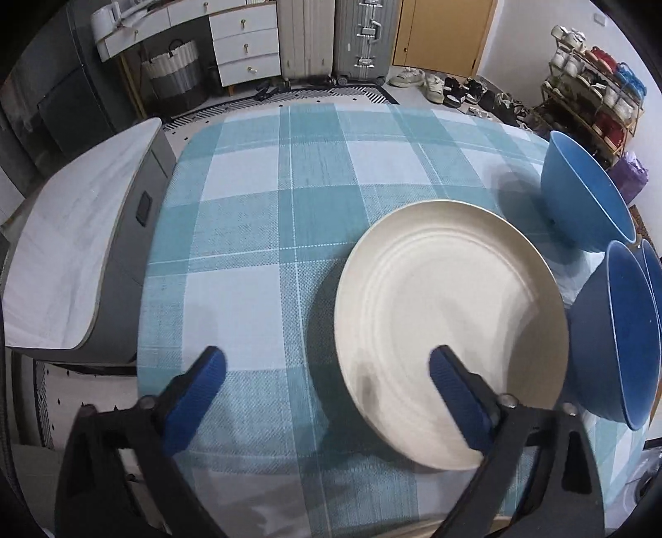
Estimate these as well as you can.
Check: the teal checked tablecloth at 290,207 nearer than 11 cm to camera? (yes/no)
No
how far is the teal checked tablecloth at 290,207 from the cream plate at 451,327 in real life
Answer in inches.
Around 6.2 in
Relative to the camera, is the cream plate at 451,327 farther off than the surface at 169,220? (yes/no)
No
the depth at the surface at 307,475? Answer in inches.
Around 4.7 in
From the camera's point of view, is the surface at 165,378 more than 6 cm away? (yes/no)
Yes
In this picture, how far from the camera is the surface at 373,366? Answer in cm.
Around 14.2 cm
